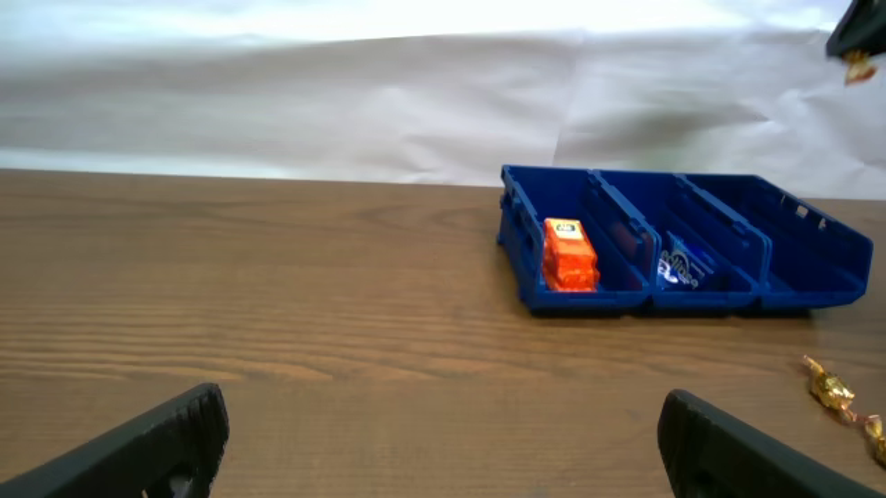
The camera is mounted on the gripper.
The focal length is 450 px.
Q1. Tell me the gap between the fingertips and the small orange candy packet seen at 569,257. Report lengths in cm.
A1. approx. 33.4 cm

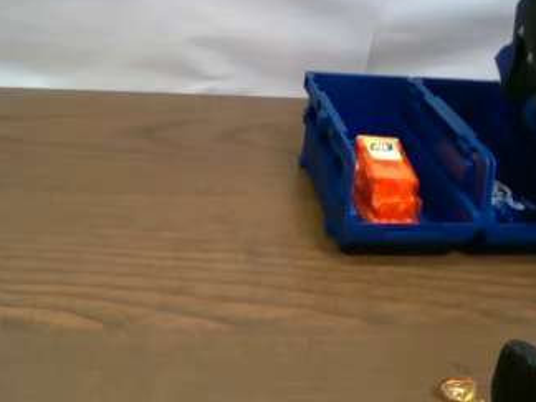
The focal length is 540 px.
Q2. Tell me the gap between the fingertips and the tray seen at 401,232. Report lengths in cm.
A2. approx. 30.4 cm

